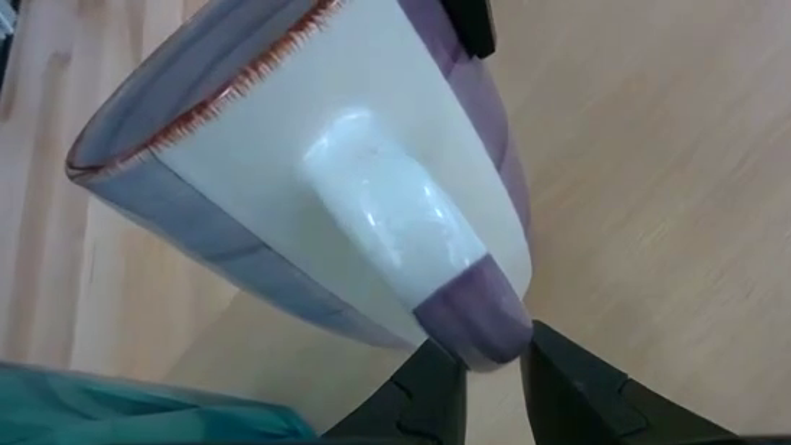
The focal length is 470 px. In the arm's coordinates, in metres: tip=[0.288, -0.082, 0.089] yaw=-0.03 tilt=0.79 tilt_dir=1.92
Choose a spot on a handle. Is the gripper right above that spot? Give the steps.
Handle: at (406, 226)
Where the gripper would land: (504, 338)
Offset right in the picture ≈ -0.002 m
Offset up in the picture ≈ 0.009 m
Picture right, in the arm's axes = (cos(yaw), sin(yaw)) = (cos(-0.03), sin(-0.03)) = (1.000, -0.030)
Picture up, in the arm's axes = (-sin(yaw), cos(yaw)) = (0.030, 1.000)
Move = offset right · picture right + offset up · picture up = -0.002 · (1.000, -0.030) + 0.009 · (0.030, 1.000) = (-0.002, 0.009) m
New position = tip + move = (0.288, -0.082) + (-0.002, 0.009) = (0.286, -0.073) m
Length of the move = √((-0.002)² + 0.009²) = 0.009 m
Lined up (within 0.02 m)? 0.009 < 0.02, so yes
